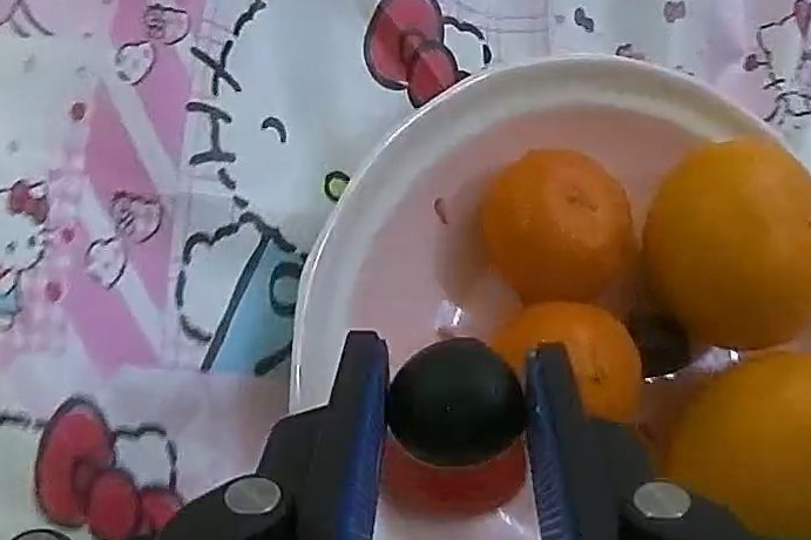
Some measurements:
toward the dark fruit @ (458,403), the camera-relative depth direction for the red cherry tomato @ (419,488): closer
The displacement taking the dark fruit @ (458,403) to the small orange @ (555,217), expressed in the camera's left/right, up/down and forward/back, is 2.7 centimetres to the right, 2.5 centimetres up and 8.6 centimetres forward.
In this photo, the way the red cherry tomato @ (419,488) must go, left or right, to reach the small orange @ (555,217) is right.
In image terms, the vertical direction the dark fruit @ (458,403) must move to reach the red cherry tomato @ (419,488) is down.
